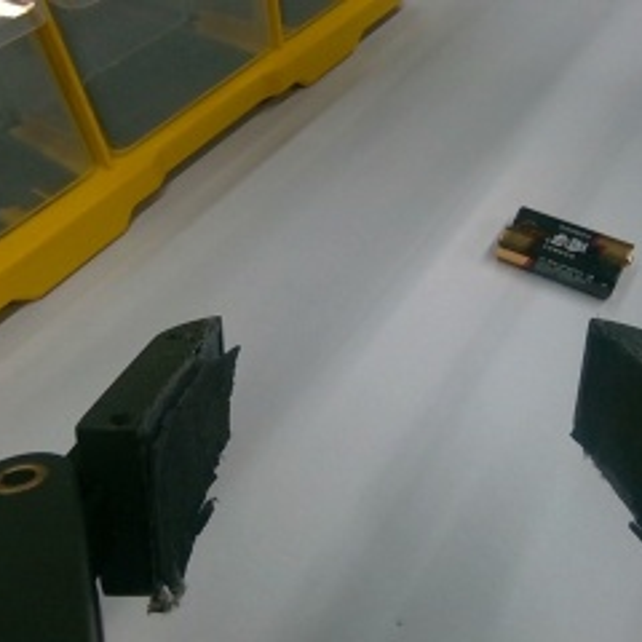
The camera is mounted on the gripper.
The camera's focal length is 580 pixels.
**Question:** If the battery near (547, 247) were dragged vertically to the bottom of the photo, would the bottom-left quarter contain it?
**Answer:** No

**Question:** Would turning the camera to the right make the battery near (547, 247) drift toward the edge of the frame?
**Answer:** No

